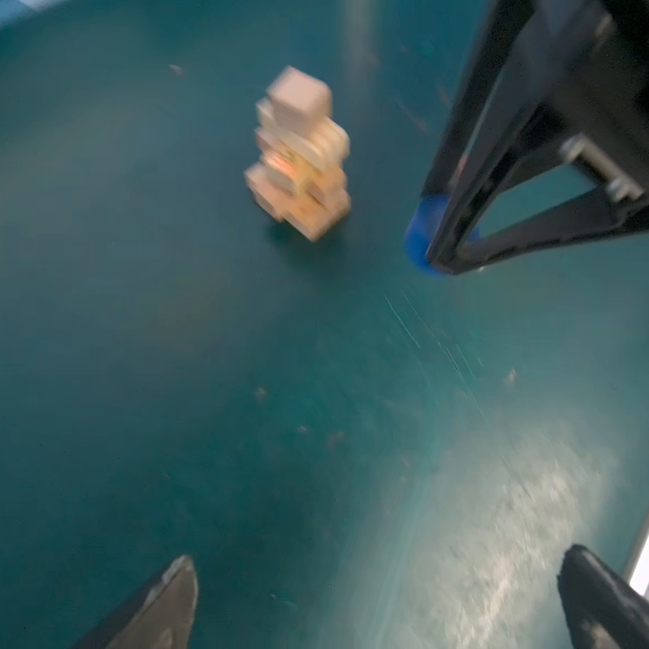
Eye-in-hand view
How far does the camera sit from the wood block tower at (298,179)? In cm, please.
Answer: 26.0 cm
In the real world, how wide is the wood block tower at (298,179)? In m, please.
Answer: 0.062 m
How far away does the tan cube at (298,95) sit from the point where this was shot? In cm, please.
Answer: 23.5 cm
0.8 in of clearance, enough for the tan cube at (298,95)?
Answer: no
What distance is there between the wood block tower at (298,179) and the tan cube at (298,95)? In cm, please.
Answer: 4.7 cm
